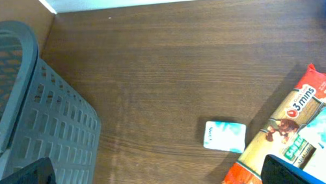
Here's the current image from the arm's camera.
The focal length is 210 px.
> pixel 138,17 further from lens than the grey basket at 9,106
yep
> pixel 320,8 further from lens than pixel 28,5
nope
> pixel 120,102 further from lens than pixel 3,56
yep
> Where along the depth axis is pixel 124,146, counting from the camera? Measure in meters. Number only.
0.482
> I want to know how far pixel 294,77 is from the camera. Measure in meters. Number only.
0.454
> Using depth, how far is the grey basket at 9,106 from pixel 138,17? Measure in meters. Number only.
0.469
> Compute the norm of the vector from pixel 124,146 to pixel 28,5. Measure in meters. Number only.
0.523
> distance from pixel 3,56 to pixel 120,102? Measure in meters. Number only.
0.258
